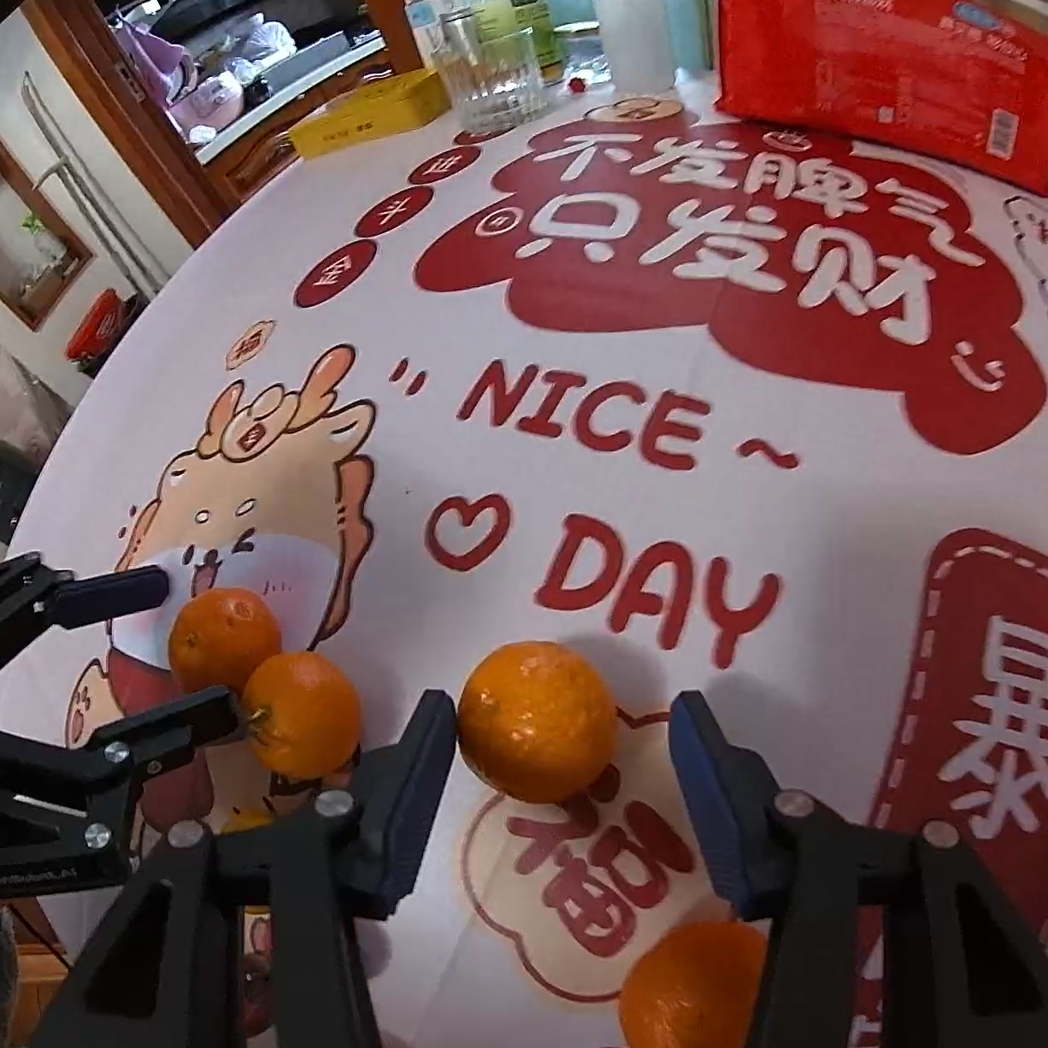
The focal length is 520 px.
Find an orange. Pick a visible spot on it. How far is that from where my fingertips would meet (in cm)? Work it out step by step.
Where the fingertips would meet: at (566, 710), depth: about 12.9 cm
Orange: at (538, 716), depth: about 11.4 cm
Forward = object depth - fingertip depth = 11.4 - 12.9 = -1.5 cm
Right of the fingertips: about -0.6 cm
Down from the fingertips: about -0.3 cm
Distance = sqrt(forward^2 + right^2 + down^2) = sqrt((-1.5)^2 + (-0.6)^2 + (-0.3)^2) = 1.6 cm
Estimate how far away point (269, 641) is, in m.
0.158
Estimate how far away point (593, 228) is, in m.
0.226
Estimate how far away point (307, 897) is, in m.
0.054
